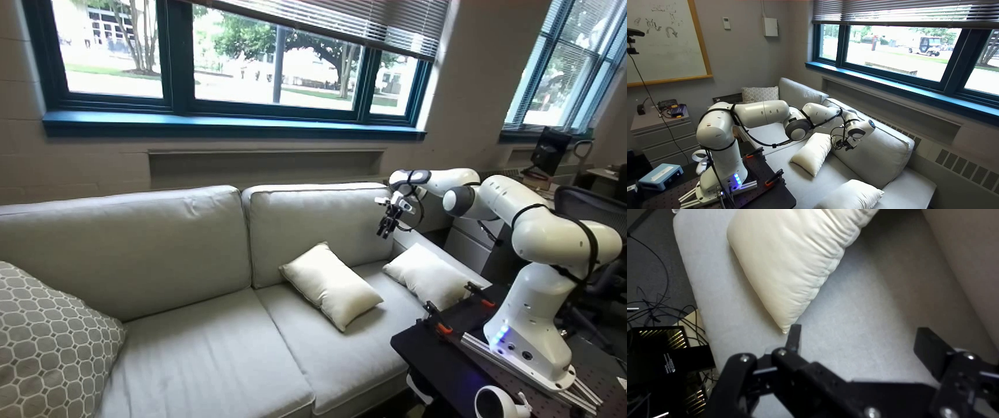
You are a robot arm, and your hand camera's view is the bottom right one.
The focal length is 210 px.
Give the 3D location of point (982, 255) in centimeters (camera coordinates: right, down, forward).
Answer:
(22.5, -7.8, 28.7)

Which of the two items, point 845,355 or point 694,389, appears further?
point 694,389

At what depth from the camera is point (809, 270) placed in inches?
14.69

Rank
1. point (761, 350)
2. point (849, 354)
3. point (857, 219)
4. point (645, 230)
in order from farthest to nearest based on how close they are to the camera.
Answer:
point (645, 230)
point (761, 350)
point (849, 354)
point (857, 219)

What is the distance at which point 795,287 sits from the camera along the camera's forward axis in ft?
1.307

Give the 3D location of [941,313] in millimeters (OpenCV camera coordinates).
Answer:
(239, 2, 402)

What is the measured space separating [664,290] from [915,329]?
144.8 cm

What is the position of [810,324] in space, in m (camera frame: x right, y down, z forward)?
(-0.011, 0.027, 0.495)

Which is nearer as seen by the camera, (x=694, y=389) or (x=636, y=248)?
(x=694, y=389)

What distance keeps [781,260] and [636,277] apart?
153.4 cm

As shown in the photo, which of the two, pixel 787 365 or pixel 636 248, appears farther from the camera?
pixel 636 248

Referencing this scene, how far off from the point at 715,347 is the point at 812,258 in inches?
15.49

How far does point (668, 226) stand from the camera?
4.360ft

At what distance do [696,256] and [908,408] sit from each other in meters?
0.676

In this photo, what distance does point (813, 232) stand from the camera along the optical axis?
0.335m

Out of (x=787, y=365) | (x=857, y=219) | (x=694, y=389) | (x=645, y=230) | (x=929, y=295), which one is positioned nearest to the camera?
(x=787, y=365)

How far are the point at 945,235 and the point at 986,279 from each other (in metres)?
0.102

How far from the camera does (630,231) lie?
55.69 inches

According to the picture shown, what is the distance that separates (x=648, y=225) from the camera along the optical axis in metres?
1.389

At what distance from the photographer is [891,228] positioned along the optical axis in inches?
17.08

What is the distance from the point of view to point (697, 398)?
2.911 feet

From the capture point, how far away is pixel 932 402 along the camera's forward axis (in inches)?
2.96

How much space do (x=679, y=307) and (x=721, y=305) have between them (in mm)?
883
